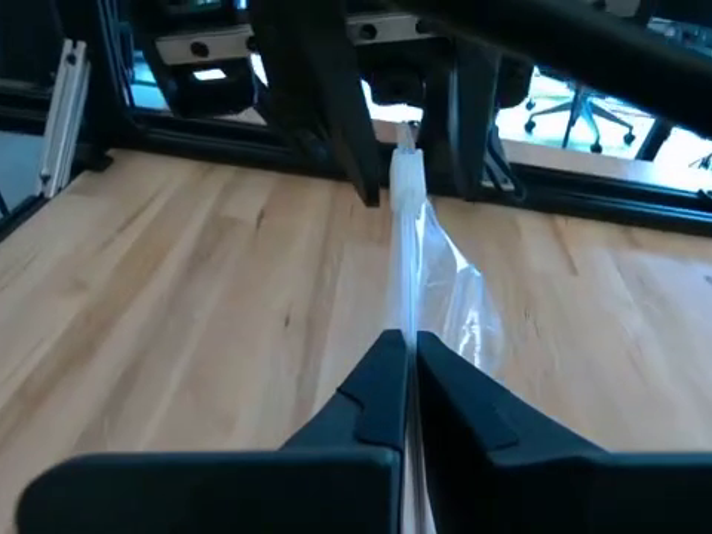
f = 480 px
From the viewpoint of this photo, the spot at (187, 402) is 29.3 centimeters away.
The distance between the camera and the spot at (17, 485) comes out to 24.5 centimeters.
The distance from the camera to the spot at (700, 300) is 42.9 centimeters.
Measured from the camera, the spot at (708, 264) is 47.7 centimeters away.
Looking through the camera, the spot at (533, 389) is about 33.0 centimeters away.
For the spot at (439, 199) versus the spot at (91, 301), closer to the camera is the spot at (91, 301).
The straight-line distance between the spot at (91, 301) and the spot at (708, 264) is 56.4 centimeters.
